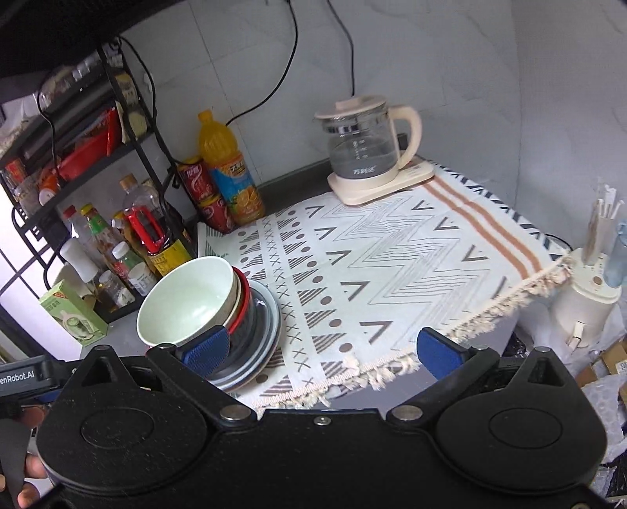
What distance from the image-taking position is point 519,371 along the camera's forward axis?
66mm

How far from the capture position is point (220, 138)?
519 millimetres

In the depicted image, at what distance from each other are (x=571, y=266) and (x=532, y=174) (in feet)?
2.250

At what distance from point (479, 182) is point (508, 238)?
57.5 cm

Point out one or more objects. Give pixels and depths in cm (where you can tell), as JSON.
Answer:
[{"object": "plate", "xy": [270, 321], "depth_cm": 36.5}, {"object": "orange juice bottle", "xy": [227, 172], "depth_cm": 55.3}, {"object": "green bowl", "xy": [188, 302], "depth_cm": 38.0}, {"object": "glass kettle", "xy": [364, 148]}, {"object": "white appliance", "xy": [588, 298]}]

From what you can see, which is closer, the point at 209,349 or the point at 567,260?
the point at 209,349

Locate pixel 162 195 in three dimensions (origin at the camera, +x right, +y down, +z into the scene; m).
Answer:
(-0.278, -0.115, 0.444)

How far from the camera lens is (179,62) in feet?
1.480

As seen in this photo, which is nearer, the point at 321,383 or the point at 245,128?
the point at 321,383

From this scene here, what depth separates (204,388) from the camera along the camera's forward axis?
0.214 ft

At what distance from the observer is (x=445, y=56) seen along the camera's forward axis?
1.936 feet

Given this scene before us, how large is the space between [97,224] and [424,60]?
0.866 meters

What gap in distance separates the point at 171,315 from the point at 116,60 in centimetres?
51.2

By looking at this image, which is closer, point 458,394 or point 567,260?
point 458,394

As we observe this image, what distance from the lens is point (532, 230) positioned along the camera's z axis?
38.9 cm

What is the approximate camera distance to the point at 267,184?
68.9cm

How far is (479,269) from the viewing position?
14.84 inches

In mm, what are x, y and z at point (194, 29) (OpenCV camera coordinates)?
(-266, -486, 419)
